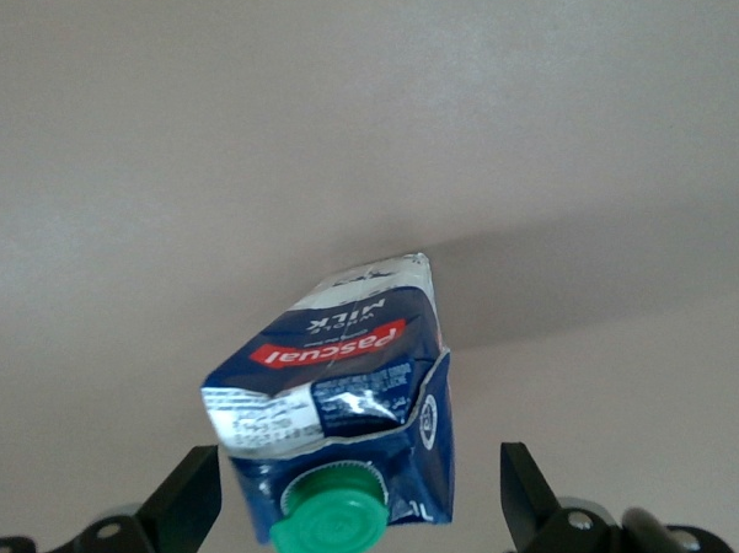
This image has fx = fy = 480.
distance gripper fingertips→the small dark-blue milk carton at <330, 408>? (in mm) Distance is 32 millimeters.
Are the gripper fingertips closer than 50 millimeters to the green cap at <335, 519>? Yes or no? yes
